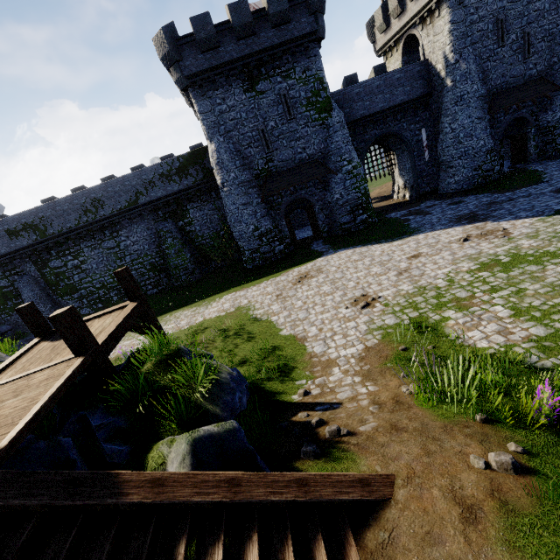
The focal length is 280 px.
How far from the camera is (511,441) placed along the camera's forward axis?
4.56m

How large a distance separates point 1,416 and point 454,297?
482 inches

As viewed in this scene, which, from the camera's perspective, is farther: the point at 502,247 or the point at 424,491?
the point at 502,247

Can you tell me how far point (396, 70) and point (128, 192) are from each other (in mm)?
25014

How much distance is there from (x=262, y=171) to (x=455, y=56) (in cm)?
1724

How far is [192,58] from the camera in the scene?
18.9 metres

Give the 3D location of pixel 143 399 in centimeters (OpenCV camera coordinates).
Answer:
(-257, 224, 526)

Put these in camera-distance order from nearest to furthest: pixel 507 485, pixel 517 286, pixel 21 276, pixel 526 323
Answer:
1. pixel 507 485
2. pixel 526 323
3. pixel 517 286
4. pixel 21 276

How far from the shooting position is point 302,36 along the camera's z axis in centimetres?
1934

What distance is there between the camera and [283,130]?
21.5 m

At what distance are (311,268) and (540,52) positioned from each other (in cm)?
2587

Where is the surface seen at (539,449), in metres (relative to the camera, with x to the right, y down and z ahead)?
(4.06, 2.65, 4.38)

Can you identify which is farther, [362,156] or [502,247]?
[362,156]

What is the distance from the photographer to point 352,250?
61.6ft

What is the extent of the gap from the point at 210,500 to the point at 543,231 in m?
16.1

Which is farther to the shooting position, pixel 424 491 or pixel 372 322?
pixel 372 322

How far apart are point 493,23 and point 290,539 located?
108 ft

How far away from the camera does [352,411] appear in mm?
6297

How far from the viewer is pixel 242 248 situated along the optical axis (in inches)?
923

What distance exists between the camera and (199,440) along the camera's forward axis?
4.16 metres

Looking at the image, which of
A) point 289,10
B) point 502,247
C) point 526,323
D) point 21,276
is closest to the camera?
point 526,323

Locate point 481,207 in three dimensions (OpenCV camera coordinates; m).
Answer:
(13.25, -4.74, 18.39)

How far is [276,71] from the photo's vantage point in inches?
795
